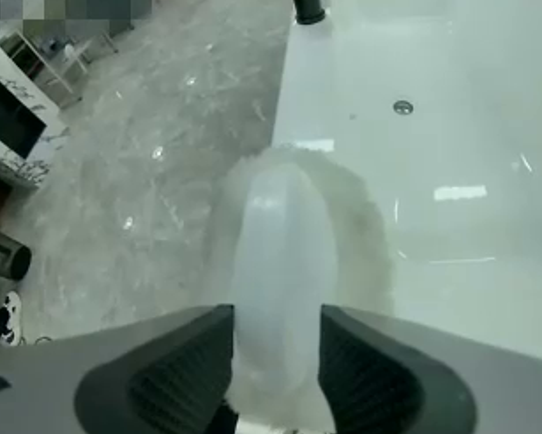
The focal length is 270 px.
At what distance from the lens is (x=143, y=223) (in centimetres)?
100.0

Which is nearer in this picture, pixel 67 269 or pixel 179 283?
pixel 179 283

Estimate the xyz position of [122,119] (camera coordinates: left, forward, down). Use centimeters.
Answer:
(87.1, 137.1, -55.0)

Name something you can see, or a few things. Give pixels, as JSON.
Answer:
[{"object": "translucent white handle", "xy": [281, 254]}, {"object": "bathtub", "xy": [534, 149]}]

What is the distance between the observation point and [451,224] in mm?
580

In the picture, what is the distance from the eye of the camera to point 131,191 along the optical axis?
1.092m

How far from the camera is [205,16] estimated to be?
5.664 ft

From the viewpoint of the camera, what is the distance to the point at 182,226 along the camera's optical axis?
3.086ft

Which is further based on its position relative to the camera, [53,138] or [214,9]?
[214,9]

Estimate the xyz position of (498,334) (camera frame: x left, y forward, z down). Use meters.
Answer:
(-0.449, 0.424, 0.251)

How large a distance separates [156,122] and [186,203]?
58.1cm

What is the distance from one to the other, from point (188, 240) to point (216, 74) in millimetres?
930

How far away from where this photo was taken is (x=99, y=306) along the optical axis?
903 millimetres

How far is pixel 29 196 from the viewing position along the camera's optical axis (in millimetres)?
1361

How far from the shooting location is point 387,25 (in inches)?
36.83

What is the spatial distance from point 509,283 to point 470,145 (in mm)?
403

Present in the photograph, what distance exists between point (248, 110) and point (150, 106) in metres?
0.640

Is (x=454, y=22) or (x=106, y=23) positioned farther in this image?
(x=106, y=23)
